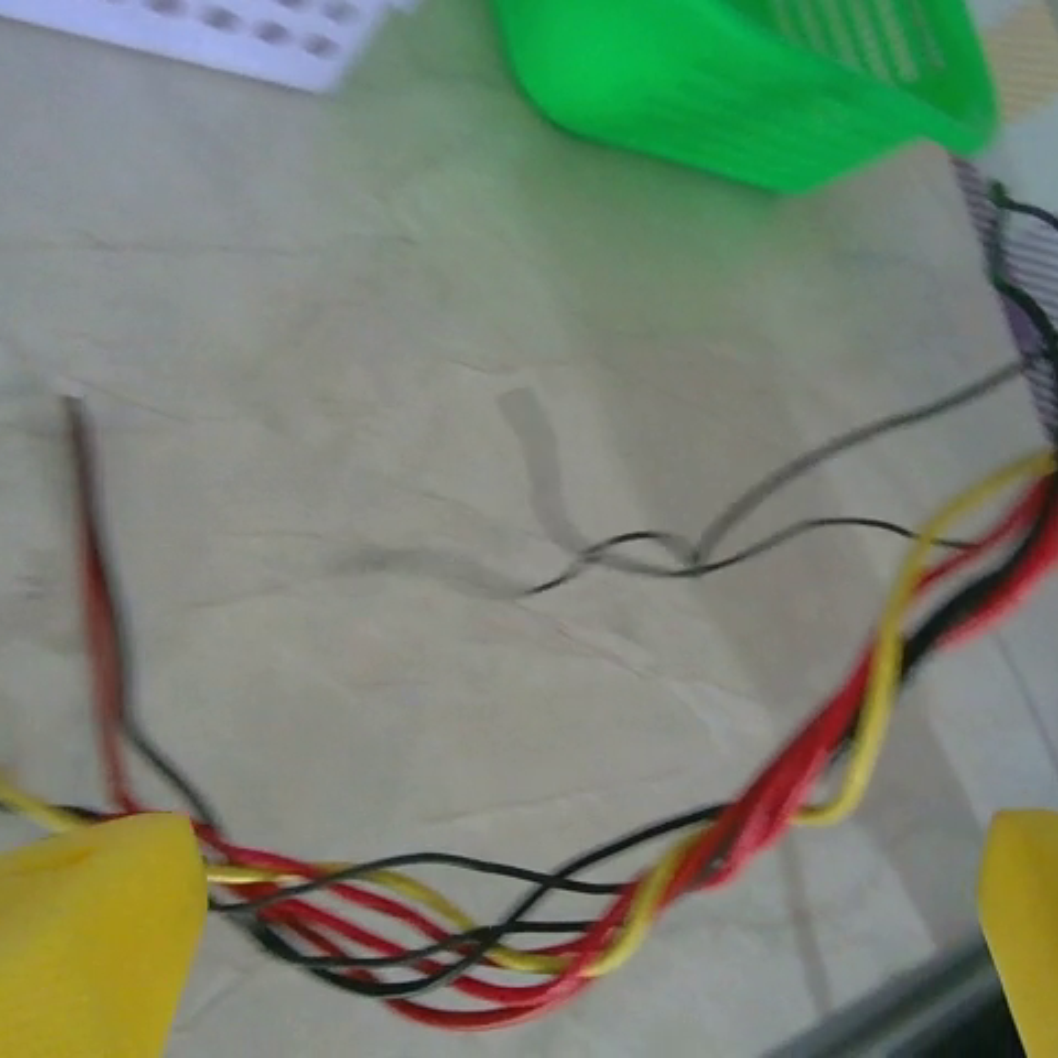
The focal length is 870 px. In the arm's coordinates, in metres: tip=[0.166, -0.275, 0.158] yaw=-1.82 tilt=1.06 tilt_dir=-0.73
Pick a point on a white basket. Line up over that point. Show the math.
White basket: at (289, 42)
Going straight down, the gripper lands at: (186, 899)
Gap right in the picture ≈ -0.021 m, ignoring height (the point only appears right of the landing spot because of the viewpoint)
Gap up in the picture ≈ 0.234 m
Picture right, in the arm's axes = (cos(yaw), sin(yaw)) = (cos(-1.82), sin(-1.82)) = (-0.247, -0.969)
Picture up, in the arm's axes = (-sin(yaw), cos(yaw)) = (0.969, -0.247)
Move = gap right × picture right + gap up × picture up = -0.021 × (-0.247, -0.969) + 0.234 × (0.969, -0.247) = (0.232, -0.037) m
Target = tip + move = (0.166, -0.275) + (0.232, -0.037) = (0.398, -0.312) m
Distance to move = √(0.232² + (-0.037)²) = 0.235 m
Lined up before the move (within 0.02 m)? 0.235 ≥ 0.02, so no
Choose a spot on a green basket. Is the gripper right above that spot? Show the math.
Green basket: at (768, 93)
Going straight down, the gripper lands at: (186, 899)
Gap right in the picture ≈ 0.134 m
Gap up in the picture ≈ 0.279 m
Picture right, in the arm's axes = (cos(yaw), sin(yaw)) = (cos(-1.82), sin(-1.82)) = (-0.247, -0.969)
Picture up, in the arm's axes = (-sin(yaw), cos(yaw)) = (0.969, -0.247)
Move = gap right × picture right + gap up × picture up = 0.134 × (-0.247, -0.969) + 0.279 × (0.969, -0.247) = (0.237, -0.199) m
Target = tip + move = (0.166, -0.275) + (0.237, -0.199) = (0.403, -0.474) m
Distance to move = √(0.237² + (-0.199)²) = 0.309 m
Lined up (within 0.02 m)? 0.309 ≥ 0.02, so no
